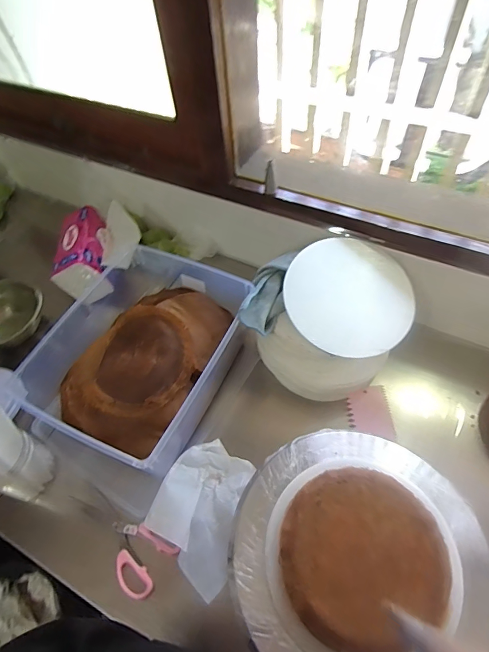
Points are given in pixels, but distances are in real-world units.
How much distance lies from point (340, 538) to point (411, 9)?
1584mm

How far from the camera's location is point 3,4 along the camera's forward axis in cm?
103.8

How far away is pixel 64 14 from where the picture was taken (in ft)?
4.008

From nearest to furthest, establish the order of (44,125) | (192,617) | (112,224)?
(192,617) → (112,224) → (44,125)

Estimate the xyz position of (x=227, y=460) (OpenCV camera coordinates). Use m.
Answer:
(-0.029, 0.223, 0.643)

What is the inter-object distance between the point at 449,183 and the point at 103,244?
4.724ft

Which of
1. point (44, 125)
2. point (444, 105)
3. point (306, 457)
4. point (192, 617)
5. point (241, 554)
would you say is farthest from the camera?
point (444, 105)

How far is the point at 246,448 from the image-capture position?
31.22 inches

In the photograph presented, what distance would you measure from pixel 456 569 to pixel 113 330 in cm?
59.8

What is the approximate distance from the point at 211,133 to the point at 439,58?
3.690ft

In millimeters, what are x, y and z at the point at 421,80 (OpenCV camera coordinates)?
(650, -900, 1418)

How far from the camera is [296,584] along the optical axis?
411 millimetres

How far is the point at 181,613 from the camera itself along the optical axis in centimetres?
59.3

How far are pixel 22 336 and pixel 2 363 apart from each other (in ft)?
0.373

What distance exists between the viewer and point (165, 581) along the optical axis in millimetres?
609

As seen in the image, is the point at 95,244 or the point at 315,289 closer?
the point at 315,289

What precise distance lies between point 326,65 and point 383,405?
140.9cm

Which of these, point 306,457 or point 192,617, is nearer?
point 306,457

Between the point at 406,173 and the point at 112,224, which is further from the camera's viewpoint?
the point at 406,173

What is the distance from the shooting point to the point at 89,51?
1313 mm

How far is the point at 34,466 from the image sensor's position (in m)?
0.593

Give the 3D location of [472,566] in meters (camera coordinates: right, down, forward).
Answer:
(0.264, 0.278, 0.448)

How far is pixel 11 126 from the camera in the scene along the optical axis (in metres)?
1.048
